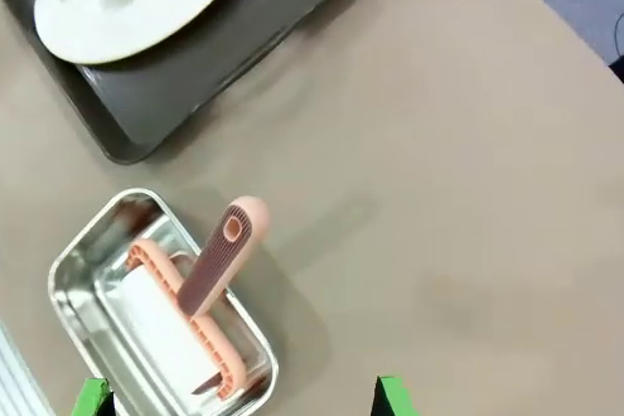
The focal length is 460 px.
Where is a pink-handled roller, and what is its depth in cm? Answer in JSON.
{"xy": [241, 230], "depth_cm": 23.9}
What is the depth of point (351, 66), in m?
0.335
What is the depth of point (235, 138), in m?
0.363
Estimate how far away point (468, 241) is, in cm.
30.7
